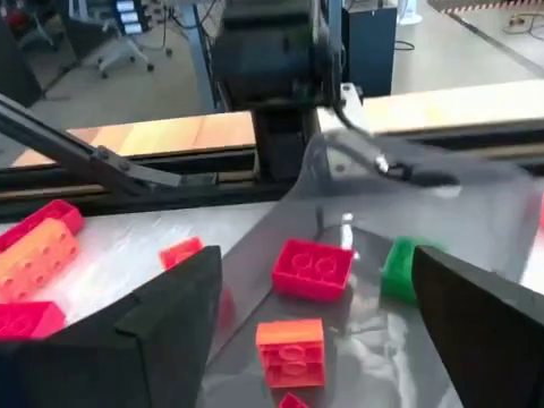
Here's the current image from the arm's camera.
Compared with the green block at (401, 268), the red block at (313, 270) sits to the left in the photo.
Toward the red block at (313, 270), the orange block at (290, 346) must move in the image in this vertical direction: up.
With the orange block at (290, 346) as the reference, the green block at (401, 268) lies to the right in the picture.
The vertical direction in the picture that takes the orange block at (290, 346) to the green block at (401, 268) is up.
